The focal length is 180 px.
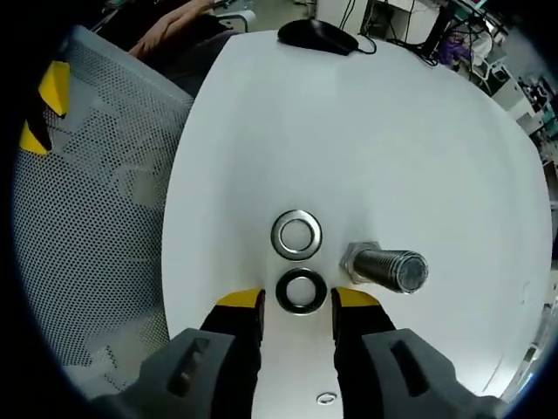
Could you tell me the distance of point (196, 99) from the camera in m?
0.163

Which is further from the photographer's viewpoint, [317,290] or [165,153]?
[165,153]

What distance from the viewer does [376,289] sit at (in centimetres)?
12.1

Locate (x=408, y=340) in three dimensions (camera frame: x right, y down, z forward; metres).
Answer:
(0.042, 0.046, 0.043)

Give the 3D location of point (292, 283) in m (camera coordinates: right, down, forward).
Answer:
(0.001, 0.052, 0.124)

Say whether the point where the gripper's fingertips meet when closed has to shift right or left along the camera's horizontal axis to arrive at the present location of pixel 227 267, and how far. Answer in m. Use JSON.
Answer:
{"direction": "left", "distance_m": 0.059}

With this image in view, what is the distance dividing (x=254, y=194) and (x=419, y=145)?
166 millimetres

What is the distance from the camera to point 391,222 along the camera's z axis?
0.430ft

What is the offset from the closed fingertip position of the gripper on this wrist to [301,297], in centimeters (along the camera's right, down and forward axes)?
(-0.4, 0.7, -0.5)

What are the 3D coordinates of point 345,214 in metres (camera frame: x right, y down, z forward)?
(0.041, 0.003, 0.133)

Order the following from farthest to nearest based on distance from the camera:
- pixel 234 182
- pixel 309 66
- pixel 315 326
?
1. pixel 309 66
2. pixel 234 182
3. pixel 315 326

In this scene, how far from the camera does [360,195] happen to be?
136 mm

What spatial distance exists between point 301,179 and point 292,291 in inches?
3.27

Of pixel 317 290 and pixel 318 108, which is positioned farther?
pixel 318 108

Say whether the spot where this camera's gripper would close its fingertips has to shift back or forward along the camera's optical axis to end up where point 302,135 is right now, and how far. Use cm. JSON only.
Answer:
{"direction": "forward", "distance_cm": 1.9}

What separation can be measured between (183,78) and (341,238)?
701 mm

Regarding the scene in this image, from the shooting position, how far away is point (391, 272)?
0.065 metres

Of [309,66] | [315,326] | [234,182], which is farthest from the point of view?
[309,66]

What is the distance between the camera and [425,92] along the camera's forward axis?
162mm

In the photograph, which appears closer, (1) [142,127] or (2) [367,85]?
(1) [142,127]

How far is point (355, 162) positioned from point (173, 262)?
0.568 ft

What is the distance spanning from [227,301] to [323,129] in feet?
0.482

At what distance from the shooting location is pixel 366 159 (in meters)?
0.142

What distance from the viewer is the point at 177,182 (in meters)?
0.143

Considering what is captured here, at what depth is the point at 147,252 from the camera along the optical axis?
14.4cm

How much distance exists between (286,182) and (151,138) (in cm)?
15.1

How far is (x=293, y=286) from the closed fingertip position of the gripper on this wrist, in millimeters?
10
